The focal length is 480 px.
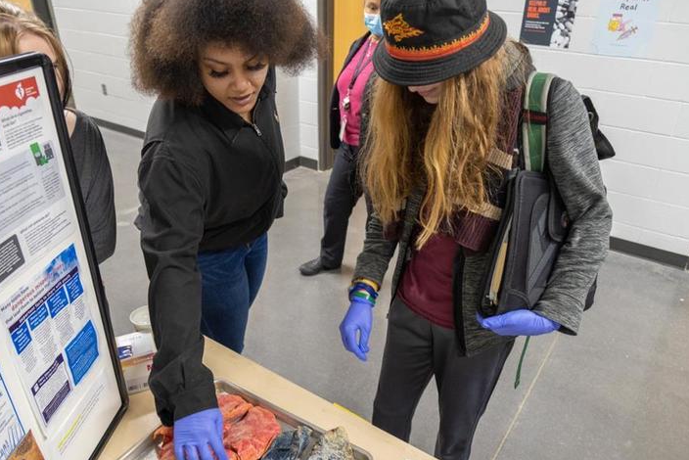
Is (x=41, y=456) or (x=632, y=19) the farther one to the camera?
(x=632, y=19)

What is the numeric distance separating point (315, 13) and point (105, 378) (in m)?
2.96

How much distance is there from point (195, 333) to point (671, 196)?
263 centimetres

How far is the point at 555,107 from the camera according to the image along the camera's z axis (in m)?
0.82

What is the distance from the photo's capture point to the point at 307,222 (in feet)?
10.2

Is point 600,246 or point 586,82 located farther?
point 586,82

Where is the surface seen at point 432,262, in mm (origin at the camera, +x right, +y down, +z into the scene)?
(188, 70, 1029)

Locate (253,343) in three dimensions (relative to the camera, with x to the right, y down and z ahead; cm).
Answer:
(-39, 49, 210)

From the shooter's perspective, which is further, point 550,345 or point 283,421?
point 550,345

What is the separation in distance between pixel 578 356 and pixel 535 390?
0.31 metres

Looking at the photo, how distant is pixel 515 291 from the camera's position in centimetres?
90

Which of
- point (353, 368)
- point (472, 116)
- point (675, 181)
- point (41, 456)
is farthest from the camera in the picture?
point (675, 181)

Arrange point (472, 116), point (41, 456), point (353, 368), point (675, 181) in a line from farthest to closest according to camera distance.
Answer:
point (675, 181)
point (353, 368)
point (472, 116)
point (41, 456)

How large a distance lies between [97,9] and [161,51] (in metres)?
3.95

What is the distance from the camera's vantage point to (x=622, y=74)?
2421mm

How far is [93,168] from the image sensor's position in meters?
1.11

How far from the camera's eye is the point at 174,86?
35.0 inches

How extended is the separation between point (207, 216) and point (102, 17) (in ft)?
12.8

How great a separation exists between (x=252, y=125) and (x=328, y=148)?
274cm

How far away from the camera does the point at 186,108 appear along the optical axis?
920mm

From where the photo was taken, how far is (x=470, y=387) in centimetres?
109

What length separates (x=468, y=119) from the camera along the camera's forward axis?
2.64ft

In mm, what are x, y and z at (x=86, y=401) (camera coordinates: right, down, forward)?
(-412, 274, 770)
